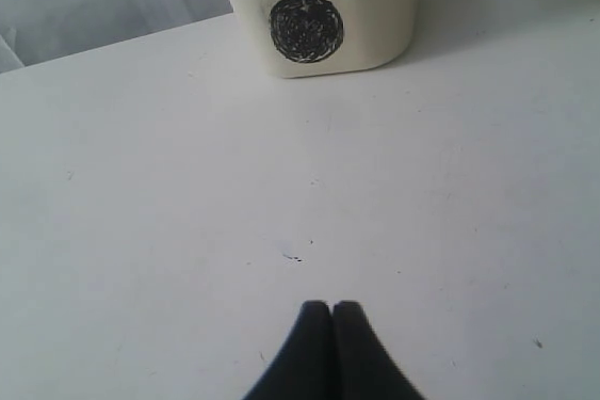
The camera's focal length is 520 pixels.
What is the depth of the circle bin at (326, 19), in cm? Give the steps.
True size ≈ 15.5 cm
Opposite edges: (241, 22), (414, 22)
Apparent size = 414 - 241 = 173 px
Distance from the camera = focal length · true size / apparent size = 520 · 15.5 / 173 = 46.6 cm
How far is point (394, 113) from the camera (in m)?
0.424
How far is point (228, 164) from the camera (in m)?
0.425
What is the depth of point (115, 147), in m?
0.491
